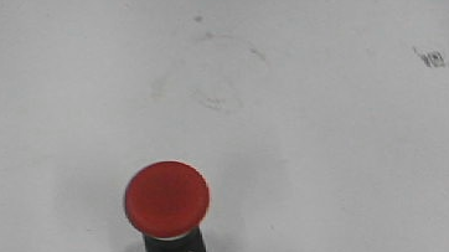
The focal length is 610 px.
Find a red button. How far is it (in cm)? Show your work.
Position in the image: (168, 198)
Endpoints: (124, 199), (208, 199)
Size in pixels = 208 - 124 = 84 px
Physical size: about 3.7 cm
Depth = focal length * physical size / size in pixels = 610 * 3.7 / 84 = 26.9 cm
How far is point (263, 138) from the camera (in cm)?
37.8
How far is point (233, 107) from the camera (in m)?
0.390
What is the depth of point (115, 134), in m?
0.380
